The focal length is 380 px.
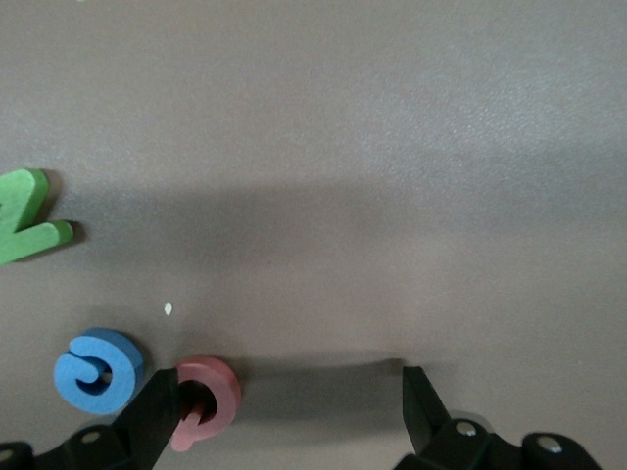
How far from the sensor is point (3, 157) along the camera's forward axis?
14.1 cm

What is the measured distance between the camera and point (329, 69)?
13.5 cm

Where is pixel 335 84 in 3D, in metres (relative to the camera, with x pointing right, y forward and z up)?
(0.007, 0.135, 0.054)

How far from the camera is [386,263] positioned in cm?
14.4

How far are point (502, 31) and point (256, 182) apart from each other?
10.2 cm

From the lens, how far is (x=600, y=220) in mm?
141

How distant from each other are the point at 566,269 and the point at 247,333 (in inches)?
4.93

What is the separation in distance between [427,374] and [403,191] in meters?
0.07

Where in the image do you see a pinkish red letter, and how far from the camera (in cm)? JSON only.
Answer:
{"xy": [208, 397], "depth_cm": 15.2}

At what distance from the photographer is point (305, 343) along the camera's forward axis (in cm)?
14.9

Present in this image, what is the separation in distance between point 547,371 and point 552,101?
104 millimetres

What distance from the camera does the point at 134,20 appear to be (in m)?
0.13

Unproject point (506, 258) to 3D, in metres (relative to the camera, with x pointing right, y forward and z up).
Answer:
(0.072, 0.143, -0.009)

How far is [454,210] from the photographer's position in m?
0.14

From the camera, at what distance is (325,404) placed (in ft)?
0.50
